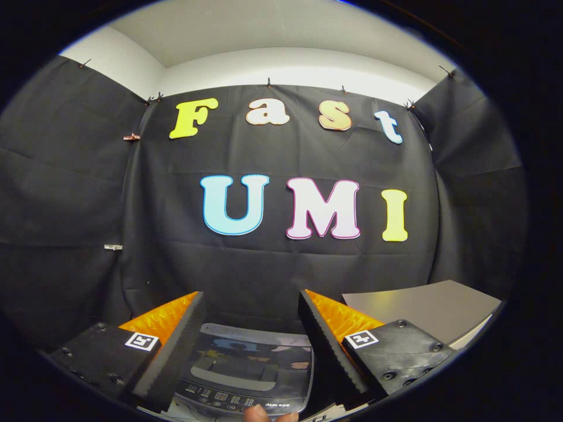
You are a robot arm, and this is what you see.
What depth would a depth sensor at the camera report for the spot at pixel 381,97? No need to be exact. Reply in plain English.
Answer:
Estimated at 78 centimeters.
The small square marker seen at 141,341 to the spot at pixel 381,97, how far? No need to be exact. Reply in plain English.
Answer:
It's about 127 centimeters.
Can you measure the spot at pixel 325,85 to the spot at pixel 314,243? No need to be exact. Reply in plain English.
Answer:
Approximately 90 centimeters.
What's the camera depth reading for the small square marker seen at 141,341? No need to be exact. Reply in plain English.
Answer:
It's roughly 5 centimeters from the lens.
How far do you reckon the spot at pixel 277,161 is from the spot at pixel 281,129? No need to be exact. Reply in plain English.
Answer:
About 17 centimeters.
how far is the spot at pixel 351,281 from the spot at pixel 162,90 in real life
No need to be exact. Reply in plain English.
Answer:
Roughly 152 centimeters in a straight line.
the spot at pixel 325,85 or the spot at pixel 351,281 nearer to camera
Reply in plain English.
Answer:
Going with the spot at pixel 351,281.
